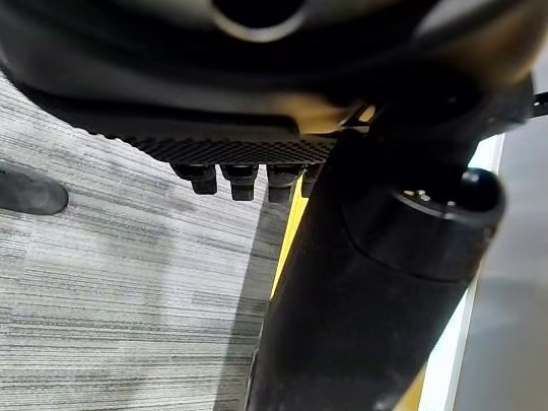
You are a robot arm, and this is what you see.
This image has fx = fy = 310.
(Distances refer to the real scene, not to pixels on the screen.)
Between point <80, 230> and point <156, 124>, the distance is 557 mm.
Between point <369, 128> and point <191, 316>, the distance is 641 mm.
Between point <493, 224> and point <29, 215>, the distance is 611 mm.
Of point <156, 124> and point <80, 230>, the one in front from the camera's view is point <156, 124>.
From the lens, point <369, 128> is about 66 mm away.
